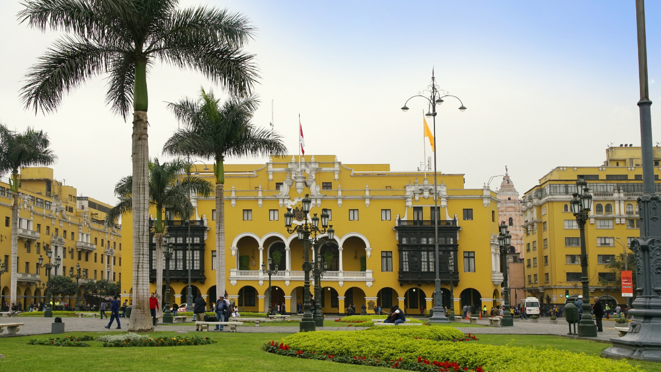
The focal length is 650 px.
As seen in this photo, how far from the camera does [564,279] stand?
227ft

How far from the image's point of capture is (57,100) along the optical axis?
60.1ft

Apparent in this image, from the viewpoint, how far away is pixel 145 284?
1845cm

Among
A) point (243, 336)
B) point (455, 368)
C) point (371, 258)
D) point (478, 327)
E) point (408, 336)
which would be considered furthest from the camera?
point (371, 258)

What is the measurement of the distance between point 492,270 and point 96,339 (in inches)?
1753

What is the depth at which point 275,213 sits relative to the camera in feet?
185

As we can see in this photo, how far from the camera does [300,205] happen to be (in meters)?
53.8

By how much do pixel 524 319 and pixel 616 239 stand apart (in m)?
25.5

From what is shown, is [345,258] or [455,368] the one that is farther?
[345,258]

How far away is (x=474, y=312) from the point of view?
174ft

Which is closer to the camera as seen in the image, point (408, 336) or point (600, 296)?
point (408, 336)

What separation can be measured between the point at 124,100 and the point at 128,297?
132 ft

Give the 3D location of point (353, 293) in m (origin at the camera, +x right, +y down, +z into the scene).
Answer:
(2.03, 9.38, 56.97)

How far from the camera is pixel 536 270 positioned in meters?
76.8

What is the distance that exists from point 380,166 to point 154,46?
45078 mm

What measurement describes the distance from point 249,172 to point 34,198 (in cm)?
2554

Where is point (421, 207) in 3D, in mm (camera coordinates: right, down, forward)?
(7873, 1835, 56469)

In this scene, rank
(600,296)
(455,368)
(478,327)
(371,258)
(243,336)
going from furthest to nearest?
(600,296), (371,258), (478,327), (243,336), (455,368)

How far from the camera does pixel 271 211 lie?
2222 inches

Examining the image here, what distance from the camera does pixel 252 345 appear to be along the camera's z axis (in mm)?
16148

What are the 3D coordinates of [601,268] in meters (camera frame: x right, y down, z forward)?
(28.37, 8.67, 68.59)

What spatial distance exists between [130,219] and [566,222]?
149ft

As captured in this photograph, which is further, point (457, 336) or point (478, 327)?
point (478, 327)
